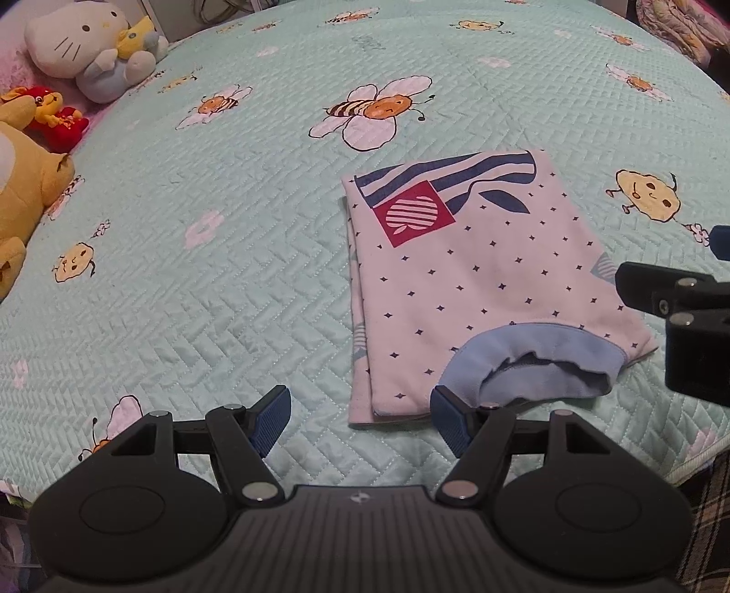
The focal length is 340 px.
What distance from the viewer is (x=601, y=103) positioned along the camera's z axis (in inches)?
12.94

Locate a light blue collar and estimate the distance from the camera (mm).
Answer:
(539, 360), 187 mm

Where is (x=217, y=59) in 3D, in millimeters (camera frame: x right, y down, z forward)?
(-375, -661, 659)

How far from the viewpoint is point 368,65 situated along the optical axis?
17.77 inches

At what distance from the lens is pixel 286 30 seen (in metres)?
0.67

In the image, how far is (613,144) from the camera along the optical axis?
284 millimetres

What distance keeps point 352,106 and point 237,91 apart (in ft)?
0.90

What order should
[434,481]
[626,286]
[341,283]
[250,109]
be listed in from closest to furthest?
[626,286], [434,481], [341,283], [250,109]

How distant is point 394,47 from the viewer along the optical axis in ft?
1.57

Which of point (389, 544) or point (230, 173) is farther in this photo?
point (230, 173)

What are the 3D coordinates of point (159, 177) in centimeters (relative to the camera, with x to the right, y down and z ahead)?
(-29.1, -19.2, 40.5)

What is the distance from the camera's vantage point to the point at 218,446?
7.4cm

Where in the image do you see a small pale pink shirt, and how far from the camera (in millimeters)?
[479, 273], 221 millimeters

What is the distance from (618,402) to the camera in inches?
6.83

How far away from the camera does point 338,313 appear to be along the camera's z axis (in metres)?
0.25

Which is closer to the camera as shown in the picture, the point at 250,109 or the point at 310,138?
the point at 310,138

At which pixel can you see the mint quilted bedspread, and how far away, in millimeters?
[205, 297], 280 millimeters

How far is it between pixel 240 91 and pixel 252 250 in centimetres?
41.3

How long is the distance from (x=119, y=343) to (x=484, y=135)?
437 millimetres

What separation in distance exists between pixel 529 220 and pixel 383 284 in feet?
0.41
